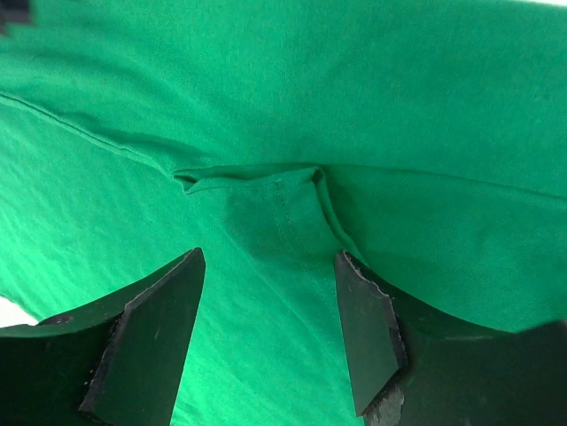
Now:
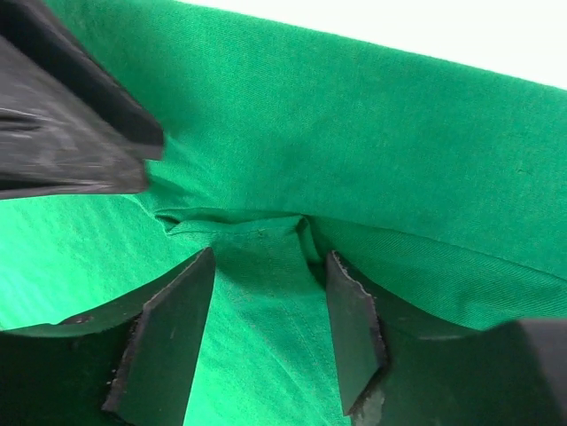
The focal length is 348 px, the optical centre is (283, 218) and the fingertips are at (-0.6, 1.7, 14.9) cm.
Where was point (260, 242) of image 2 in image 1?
[276, 194]
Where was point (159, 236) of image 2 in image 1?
[177, 201]
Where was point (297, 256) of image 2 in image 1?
[313, 206]
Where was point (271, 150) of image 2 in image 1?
[286, 101]
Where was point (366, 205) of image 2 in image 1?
[382, 148]
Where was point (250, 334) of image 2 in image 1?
[268, 292]
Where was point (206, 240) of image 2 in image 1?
[224, 194]
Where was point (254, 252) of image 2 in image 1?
[270, 204]
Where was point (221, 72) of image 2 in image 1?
[234, 26]
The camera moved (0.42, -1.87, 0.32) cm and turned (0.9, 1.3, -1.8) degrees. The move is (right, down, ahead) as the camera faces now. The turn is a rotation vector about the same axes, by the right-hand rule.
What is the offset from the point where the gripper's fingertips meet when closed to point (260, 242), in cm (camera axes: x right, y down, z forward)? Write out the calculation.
In image 1: (276, 194)
Lens distortion: small
Corrected for the turn = (276, 194) rotated by (-0.9, -1.3, 1.8) degrees = (269, 199)
Disparity in y = 199 - 242 = -43 px
Pixels from centre = 199 - 218 = -19 px
Depth = (focal length * move down - pixels from centre * move ahead) / disparity = (348 * (-1.87) - (-19) * 0.32) / (-43) = (-650.76 - (-6.08)) / (-43) = -644.68 / (-43) = 15.0 cm
Right of the camera = (x - centre x) * depth / focal length = (260 - 283) * 15.0 / 348 = -1.0 cm
Down from the camera = (y - centre y) * depth / focal length = (242 - 218) * 15.0 / 348 = 1.0 cm
From the fingertips = (right, down, depth) - fingertips = (-1.0, 1.0, 15.0) - (-0.6, 1.7, 14.9) = (-0.4, -0.7, 0.1) cm
Between the fingers? maybe
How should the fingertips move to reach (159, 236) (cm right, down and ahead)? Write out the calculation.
In image 1: (177, 201)
Lens distortion: small
Corrected for the turn = (177, 201) rotated by (-0.9, -1.3, 1.8) degrees = (169, 203)
Disparity in y = 203 - 236 = -33 px
Pixels from centre = 203 - 218 = -15 px
Depth = (focal length * move down - pixels from centre * move ahead) / disparity = (348 * (-1.87) - (-15) * 0.32) / (-33) = (-650.76 - (-4.8)) / (-33) = -645.96 / (-33) = 19.6 cm
Right of the camera = (x - centre x) * depth / focal length = (159 - 283) * 19.6 / 348 = -7.0 cm
Down from the camera = (y - centre y) * depth / focal length = (236 - 218) * 19.6 / 348 = 1.0 cm
From the fingertips = (right, down, depth) - fingertips = (-7.0, 1.0, 19.6) - (-0.6, 1.7, 14.9) = (-6.4, -0.7, 4.7) cm
Between the fingers? no
